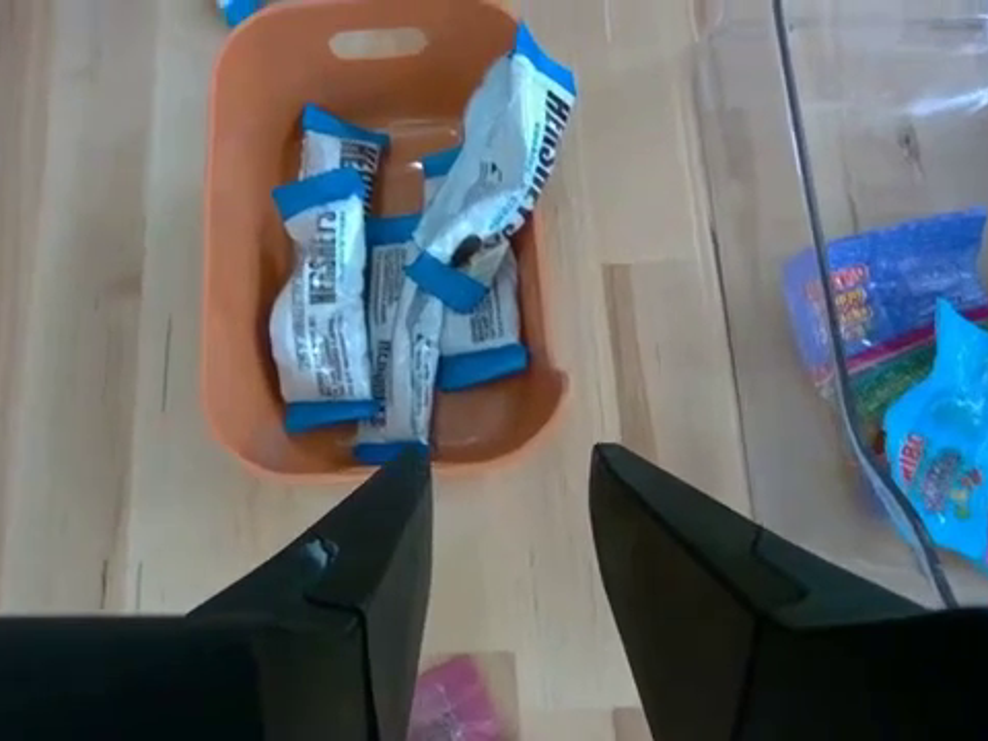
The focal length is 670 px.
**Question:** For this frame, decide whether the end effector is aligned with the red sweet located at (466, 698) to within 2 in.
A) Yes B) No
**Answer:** B

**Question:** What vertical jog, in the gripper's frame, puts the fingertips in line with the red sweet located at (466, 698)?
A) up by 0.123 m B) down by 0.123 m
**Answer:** B

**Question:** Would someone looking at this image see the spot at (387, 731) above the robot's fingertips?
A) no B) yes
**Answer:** A

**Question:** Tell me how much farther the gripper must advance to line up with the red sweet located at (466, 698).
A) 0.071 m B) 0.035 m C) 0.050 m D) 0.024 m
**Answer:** A

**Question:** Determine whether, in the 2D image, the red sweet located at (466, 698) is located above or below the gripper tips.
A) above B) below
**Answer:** B

